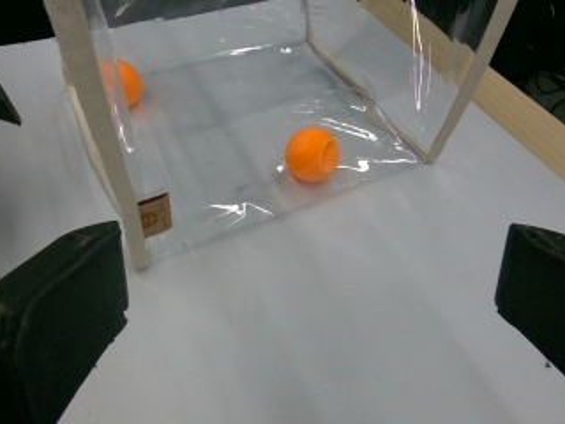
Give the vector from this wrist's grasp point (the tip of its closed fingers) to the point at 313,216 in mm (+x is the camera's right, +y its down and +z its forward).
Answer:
(15, -3, 168)

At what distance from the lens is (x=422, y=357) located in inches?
9.03

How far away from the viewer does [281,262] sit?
257 mm

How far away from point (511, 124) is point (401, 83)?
0.406 ft

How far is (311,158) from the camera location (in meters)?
0.270

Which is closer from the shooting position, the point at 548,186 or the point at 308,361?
the point at 308,361

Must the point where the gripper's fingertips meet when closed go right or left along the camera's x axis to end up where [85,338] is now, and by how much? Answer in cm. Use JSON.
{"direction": "left", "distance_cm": 4.3}

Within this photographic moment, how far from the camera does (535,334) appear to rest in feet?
0.260

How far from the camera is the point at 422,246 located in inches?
10.80

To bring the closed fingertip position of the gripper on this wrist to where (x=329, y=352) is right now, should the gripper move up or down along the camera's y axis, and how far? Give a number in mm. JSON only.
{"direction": "down", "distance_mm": 76}

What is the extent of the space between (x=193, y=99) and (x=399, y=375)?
0.271 metres

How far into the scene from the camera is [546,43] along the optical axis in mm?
1457

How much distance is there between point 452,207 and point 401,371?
0.448 feet

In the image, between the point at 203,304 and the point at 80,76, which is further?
the point at 203,304

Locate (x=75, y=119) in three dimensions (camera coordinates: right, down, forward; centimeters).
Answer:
(-17.2, -7.7, 31.5)

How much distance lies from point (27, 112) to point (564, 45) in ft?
6.103

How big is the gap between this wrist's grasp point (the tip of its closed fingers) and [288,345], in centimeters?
13.5

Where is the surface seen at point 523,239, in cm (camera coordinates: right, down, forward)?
(5.0, 0.6, 8.0)

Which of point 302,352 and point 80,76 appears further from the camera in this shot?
point 302,352

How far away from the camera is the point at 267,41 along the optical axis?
40.1 cm

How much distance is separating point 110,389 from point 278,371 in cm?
9.1

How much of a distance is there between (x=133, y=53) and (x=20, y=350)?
1.235 feet

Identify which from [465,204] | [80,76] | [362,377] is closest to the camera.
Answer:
[80,76]

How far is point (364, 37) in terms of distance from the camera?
41.9 cm

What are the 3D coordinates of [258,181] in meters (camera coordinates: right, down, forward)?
(-0.018, -0.024, 0.295)

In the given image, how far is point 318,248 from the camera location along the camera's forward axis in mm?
266

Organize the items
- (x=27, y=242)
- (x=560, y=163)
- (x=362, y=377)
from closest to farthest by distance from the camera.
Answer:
(x=362, y=377)
(x=27, y=242)
(x=560, y=163)
